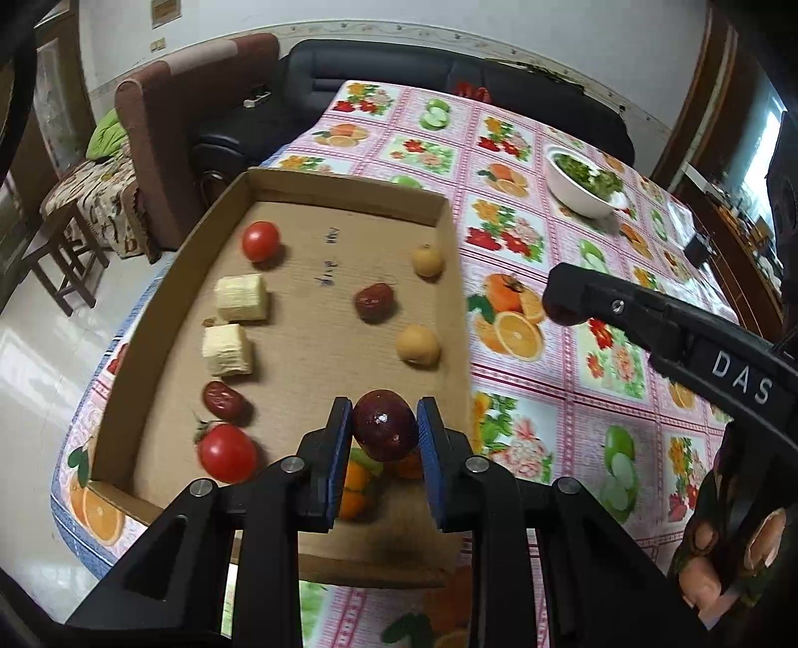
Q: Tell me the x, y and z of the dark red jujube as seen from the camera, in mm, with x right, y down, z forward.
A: (1, 37, 111)
